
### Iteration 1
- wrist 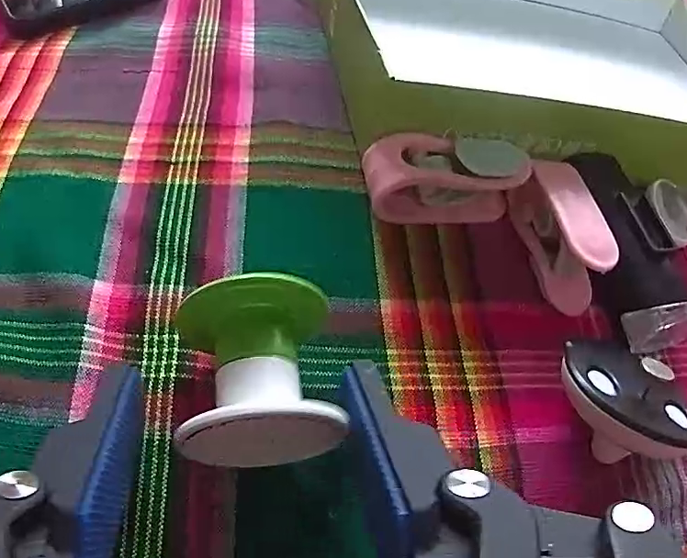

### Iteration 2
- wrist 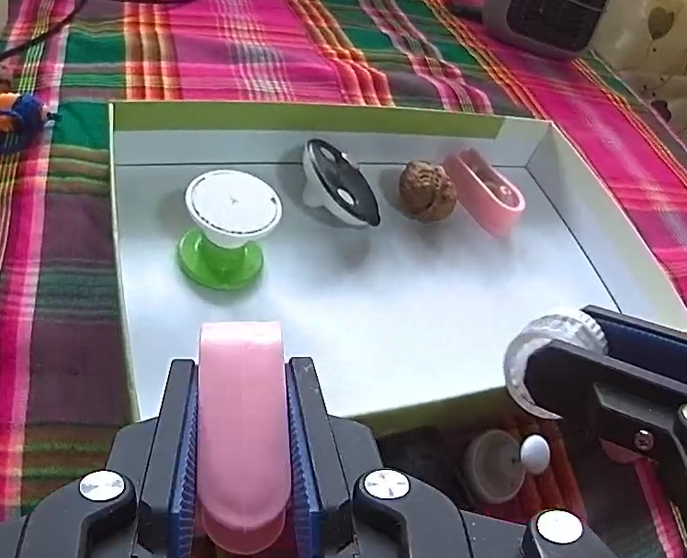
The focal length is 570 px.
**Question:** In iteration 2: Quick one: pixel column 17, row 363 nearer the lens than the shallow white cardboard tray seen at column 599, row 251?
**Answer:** yep

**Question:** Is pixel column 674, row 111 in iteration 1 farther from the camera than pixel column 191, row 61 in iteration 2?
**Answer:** nope

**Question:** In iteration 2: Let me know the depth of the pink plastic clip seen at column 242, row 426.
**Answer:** roughly 108 millimeters

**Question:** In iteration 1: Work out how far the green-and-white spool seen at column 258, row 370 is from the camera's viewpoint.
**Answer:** roughly 106 millimeters

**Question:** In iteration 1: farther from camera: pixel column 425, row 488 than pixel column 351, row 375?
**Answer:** nope

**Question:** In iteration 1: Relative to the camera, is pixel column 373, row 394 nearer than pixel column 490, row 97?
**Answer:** yep

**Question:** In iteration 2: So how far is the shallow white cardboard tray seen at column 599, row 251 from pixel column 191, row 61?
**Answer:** roughly 251 millimeters

